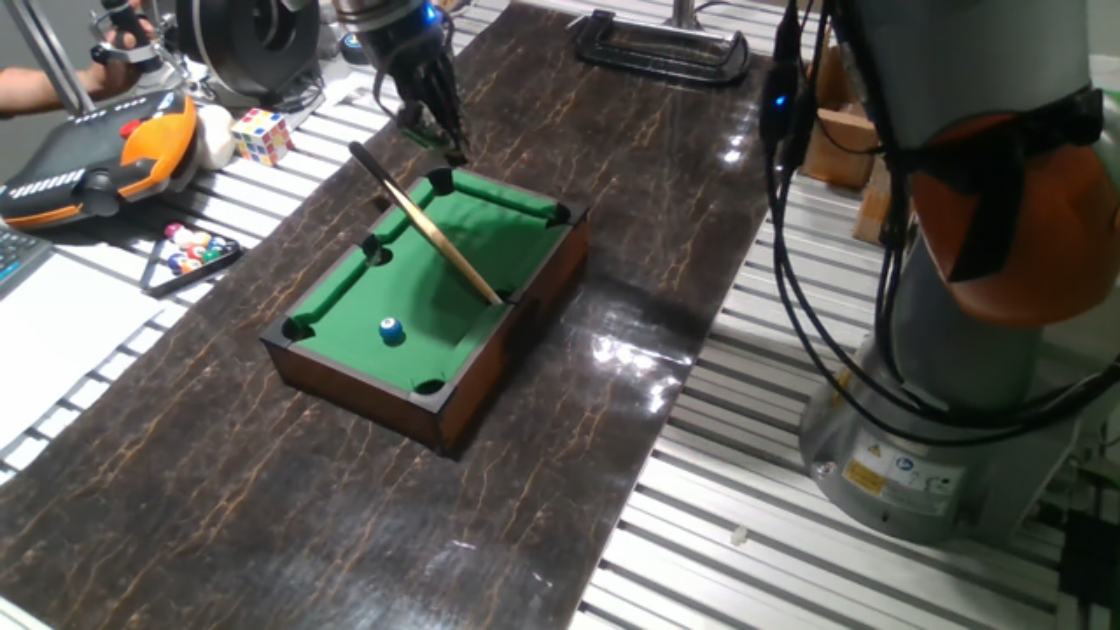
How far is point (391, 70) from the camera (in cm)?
73.3
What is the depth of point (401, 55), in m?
0.720
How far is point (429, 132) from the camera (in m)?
0.761
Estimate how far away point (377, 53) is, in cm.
72.2
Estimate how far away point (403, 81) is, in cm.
73.9
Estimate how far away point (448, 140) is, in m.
0.809
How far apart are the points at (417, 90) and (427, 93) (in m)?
0.020
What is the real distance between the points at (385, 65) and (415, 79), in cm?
2.9
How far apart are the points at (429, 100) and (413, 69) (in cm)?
3.6
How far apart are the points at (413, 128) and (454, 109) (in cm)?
7.6
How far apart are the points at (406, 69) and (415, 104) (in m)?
0.035
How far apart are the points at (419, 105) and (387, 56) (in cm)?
5.9
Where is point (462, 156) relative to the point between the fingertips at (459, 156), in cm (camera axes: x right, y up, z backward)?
0.6, -0.3, 1.6
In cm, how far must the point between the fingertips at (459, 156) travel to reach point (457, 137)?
2.1
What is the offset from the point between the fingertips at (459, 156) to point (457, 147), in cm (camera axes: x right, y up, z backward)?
0.1, 0.4, 2.4
